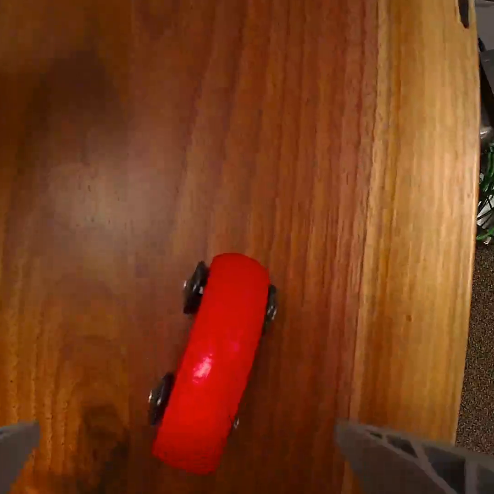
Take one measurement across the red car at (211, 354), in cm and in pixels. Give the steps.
True span ≈ 7.3 cm
Edge pixels: (174, 466), (245, 255)
Apparent span = sqrt((245 - 174)^2 + (466 - 255)^2) = 223 px
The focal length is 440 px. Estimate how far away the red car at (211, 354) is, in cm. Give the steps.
Distance = focal length * true span / apparent span = 440 * 7.3 / 223 = 14.4 cm
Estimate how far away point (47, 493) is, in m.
0.18
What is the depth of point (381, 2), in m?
0.16
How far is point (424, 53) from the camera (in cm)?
15.9
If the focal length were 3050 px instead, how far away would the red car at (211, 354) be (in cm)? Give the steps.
Distance = focal length * true span / apparent span = 3050 * 7.3 / 223 = 99.8 cm
